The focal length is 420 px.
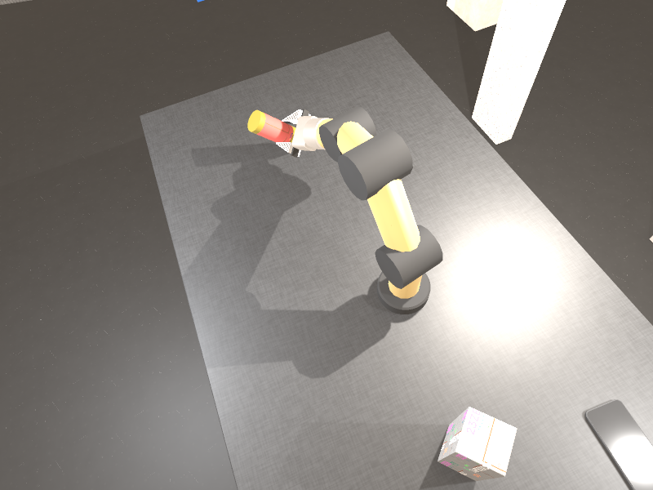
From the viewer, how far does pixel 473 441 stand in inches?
24.38

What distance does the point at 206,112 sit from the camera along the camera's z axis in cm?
133.2

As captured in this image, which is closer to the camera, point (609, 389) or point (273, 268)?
point (609, 389)

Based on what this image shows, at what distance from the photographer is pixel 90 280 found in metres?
1.807

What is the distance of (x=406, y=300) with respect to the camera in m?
0.906

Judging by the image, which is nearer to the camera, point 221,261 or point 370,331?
point 370,331

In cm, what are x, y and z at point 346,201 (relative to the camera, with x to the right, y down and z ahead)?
(5.3, -11.5, 110.2)

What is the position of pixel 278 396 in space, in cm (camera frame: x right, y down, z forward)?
(-9.8, 31.1, 86.0)

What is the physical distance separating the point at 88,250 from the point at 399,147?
1.699 meters

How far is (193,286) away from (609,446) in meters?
0.908

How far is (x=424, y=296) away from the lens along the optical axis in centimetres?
90.9

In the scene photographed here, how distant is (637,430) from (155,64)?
9.279 feet

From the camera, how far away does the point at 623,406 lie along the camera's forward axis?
2.587 ft

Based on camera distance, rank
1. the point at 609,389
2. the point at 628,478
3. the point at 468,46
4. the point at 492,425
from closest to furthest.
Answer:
1. the point at 492,425
2. the point at 628,478
3. the point at 609,389
4. the point at 468,46

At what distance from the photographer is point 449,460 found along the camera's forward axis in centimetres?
69.9

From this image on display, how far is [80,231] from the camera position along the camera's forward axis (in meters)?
1.950

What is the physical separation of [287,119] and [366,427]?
767 millimetres
